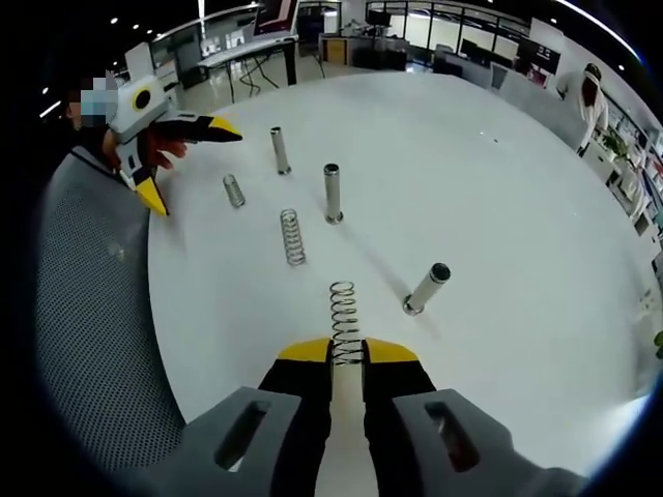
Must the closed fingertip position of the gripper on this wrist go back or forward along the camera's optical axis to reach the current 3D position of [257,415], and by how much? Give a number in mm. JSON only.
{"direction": "back", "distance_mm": 77}

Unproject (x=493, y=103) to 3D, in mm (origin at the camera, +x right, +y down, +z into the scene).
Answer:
(584, -540, 547)

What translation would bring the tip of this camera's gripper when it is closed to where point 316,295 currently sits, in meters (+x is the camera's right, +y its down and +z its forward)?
(-0.022, -0.023, 0.040)

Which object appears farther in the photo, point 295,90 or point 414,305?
point 295,90

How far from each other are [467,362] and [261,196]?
25.5cm

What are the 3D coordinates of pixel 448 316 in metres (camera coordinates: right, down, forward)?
(0.085, 0.056, 0.152)

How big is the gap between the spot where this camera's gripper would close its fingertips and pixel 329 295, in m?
0.047

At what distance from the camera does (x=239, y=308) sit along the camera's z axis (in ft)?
0.519

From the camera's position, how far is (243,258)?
0.185 metres

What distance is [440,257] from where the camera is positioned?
7.18 inches

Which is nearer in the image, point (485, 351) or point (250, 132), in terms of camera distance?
point (485, 351)

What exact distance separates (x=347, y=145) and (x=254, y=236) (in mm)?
183

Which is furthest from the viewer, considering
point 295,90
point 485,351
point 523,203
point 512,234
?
point 295,90

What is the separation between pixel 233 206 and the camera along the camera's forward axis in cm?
22.2

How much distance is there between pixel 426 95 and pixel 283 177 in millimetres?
484

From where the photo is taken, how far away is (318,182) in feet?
0.784

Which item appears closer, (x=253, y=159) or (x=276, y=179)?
(x=276, y=179)

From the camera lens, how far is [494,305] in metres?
0.152

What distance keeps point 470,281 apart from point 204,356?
0.232 metres

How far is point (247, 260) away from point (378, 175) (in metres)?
0.171

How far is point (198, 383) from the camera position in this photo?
11.9cm

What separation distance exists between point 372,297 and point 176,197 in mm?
286

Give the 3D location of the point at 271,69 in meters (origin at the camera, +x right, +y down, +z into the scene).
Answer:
(-1.186, -3.046, 2.785)

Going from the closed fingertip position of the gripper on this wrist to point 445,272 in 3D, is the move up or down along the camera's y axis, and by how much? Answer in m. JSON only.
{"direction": "up", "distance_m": 0.046}

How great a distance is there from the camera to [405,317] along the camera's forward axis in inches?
6.04

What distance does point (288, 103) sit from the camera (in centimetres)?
40.6

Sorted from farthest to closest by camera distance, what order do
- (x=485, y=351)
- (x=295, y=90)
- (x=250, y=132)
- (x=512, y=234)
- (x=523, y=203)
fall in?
(x=295, y=90) > (x=250, y=132) > (x=523, y=203) > (x=512, y=234) > (x=485, y=351)
